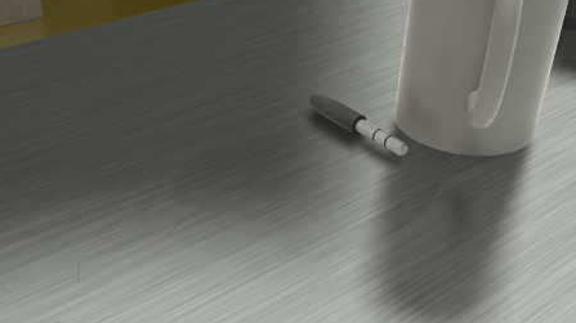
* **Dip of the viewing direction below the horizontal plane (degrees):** 30
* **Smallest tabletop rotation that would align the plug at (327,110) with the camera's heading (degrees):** 40
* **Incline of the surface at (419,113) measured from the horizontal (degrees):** 90
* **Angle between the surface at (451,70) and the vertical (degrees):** 0
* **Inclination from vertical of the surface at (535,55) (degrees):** 0
